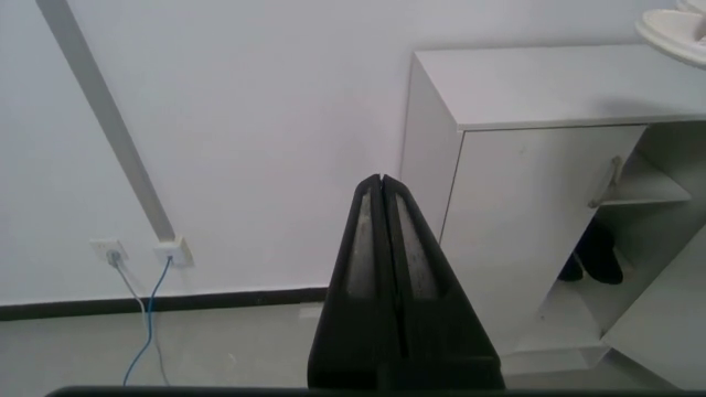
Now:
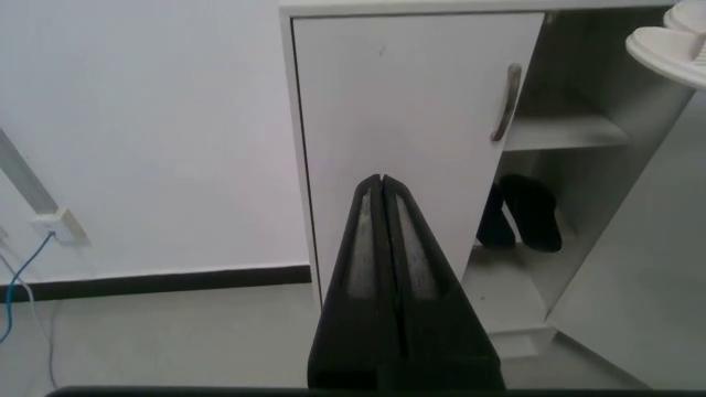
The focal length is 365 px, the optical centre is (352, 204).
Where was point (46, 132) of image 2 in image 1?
[183, 177]
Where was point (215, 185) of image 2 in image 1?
[313, 219]
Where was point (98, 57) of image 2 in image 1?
[240, 120]
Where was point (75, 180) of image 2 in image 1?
[196, 214]
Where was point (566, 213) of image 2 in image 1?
[623, 248]
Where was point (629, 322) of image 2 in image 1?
[682, 346]
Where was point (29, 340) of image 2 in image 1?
[138, 347]
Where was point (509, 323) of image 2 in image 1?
[566, 341]
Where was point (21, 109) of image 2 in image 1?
[168, 160]
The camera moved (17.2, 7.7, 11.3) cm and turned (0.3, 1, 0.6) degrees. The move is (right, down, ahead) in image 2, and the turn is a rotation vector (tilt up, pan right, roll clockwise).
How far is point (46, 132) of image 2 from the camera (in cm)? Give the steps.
Same point in image 1: (183, 177)
Lens distortion: small
Corrected for the turn = (183, 177) rotated by (-0.3, -1, -0.6) degrees = (175, 181)
Parallax in x = 175 − 46 = 129 px
Pixels from centre = 175 − 352 = -177 px
Depth = (focal length × move right − pixels from centre × move ahead) ÷ parallax = (365 × 17.2 − (-177) × 11.3) ÷ 129 = (6278 − (-2000.1)) ÷ 129 = 8278.1 ÷ 129 = 64.2 cm
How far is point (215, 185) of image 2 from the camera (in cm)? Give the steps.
Same point in image 1: (313, 219)
Lens distortion: small
Corrected for the turn = (313, 219) rotated by (-0.3, -1, -0.6) degrees = (307, 221)
Parallax in x = 307 − 215 = 92 px
Pixels from centre = 307 − 352 = -45 px
Depth = (focal length × move right − pixels from centre × move ahead) ÷ parallax = (365 × 17.2 − (-45) × 11.3) ÷ 92 = (6278 − (-508.5)) ÷ 92 = 6786.5 ÷ 92 = 73.8 cm
